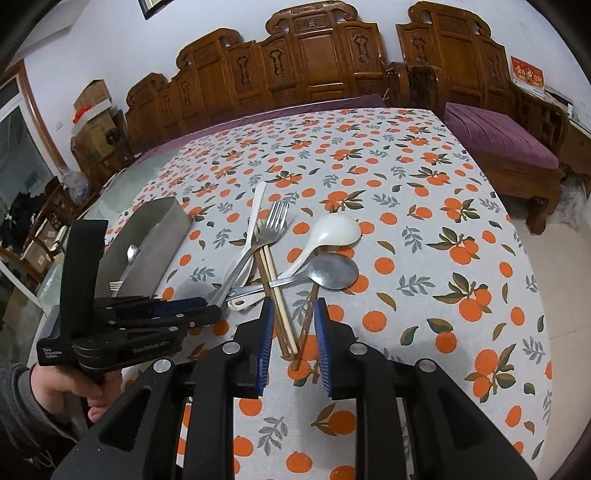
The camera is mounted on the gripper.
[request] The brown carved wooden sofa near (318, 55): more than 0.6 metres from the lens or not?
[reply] yes
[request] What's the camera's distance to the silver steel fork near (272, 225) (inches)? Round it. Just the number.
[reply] 12
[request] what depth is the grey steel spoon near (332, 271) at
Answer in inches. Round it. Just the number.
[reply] 9
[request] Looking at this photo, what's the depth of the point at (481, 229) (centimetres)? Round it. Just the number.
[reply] 21
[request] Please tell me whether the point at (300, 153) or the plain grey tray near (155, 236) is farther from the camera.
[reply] point at (300, 153)
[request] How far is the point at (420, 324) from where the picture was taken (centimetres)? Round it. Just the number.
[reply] 17
